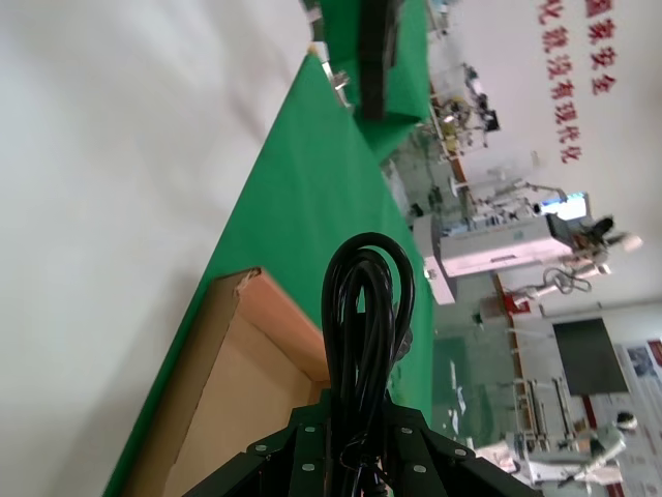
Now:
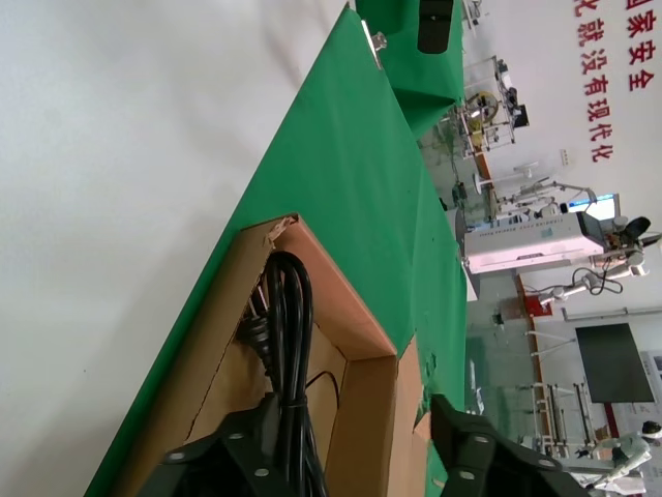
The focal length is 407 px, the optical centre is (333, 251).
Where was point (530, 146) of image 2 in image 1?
[502, 149]
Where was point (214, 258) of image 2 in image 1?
[191, 308]
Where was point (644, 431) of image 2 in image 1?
[619, 421]
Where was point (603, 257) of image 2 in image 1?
[572, 257]
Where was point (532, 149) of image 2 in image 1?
[504, 152]
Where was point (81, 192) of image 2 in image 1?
[81, 271]
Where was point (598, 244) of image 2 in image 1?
[566, 245]
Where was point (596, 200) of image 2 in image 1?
[566, 199]
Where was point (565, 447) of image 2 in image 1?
[546, 441]
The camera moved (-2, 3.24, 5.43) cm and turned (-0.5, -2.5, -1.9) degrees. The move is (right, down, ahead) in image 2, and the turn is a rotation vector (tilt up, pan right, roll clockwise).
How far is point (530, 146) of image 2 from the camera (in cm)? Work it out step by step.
In image 1: (502, 149)
Lens distortion: small
Corrected for the turn = (502, 149) rotated by (0.5, 2.5, 1.9) degrees = (527, 149)
Parallax in x = 527 - 530 = -3 px, too small to triangulate
Estimated depth: about 535.9 cm
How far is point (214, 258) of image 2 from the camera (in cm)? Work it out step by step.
In image 1: (191, 308)
Lens distortion: small
Corrected for the turn = (191, 308) rotated by (0.5, 2.5, 1.9) degrees = (209, 299)
Parallax in y = 299 - 258 = 41 px
Pixels from centre = 299 - 251 = 48 px
Depth = (focal length * move down - pixels from centre * move ahead) / parallax = (407 * 3.24 - 48 * 5.43) / 41 = (1318.68 - 260.64) / 41 = 1058.04 / 41 = 25.8 cm
